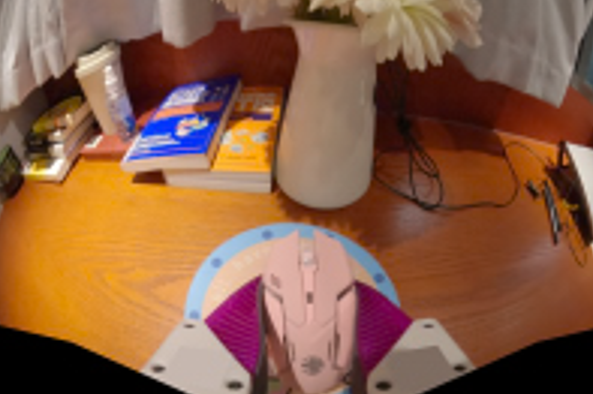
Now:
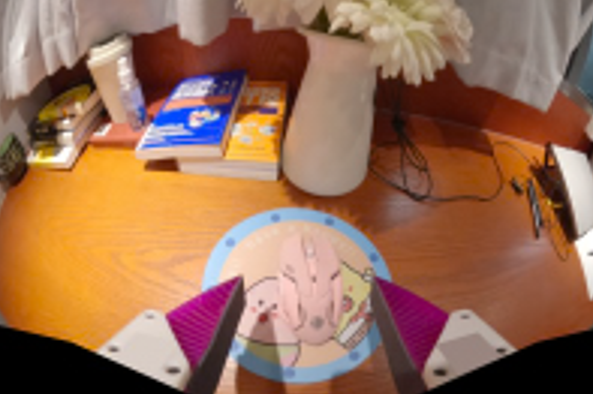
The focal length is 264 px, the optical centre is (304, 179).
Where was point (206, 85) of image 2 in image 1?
[197, 92]
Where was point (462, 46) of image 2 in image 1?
[471, 25]
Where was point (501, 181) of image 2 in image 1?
[516, 185]
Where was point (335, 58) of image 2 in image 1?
[327, 50]
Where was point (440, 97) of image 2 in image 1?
[449, 97]
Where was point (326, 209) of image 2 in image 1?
[325, 223]
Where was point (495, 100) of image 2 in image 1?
[506, 97]
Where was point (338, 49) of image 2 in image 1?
[330, 39]
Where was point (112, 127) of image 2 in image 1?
[103, 139]
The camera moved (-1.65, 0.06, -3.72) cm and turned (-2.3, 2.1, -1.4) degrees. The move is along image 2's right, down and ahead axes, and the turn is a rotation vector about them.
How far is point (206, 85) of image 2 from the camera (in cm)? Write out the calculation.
Match in image 1: (197, 92)
Lens distortion: too large to triangulate
Estimated depth ≈ 43.3 cm
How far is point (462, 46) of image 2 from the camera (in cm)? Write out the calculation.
Match in image 1: (471, 25)
Lens distortion: too large to triangulate
Estimated depth ≈ 16.2 cm
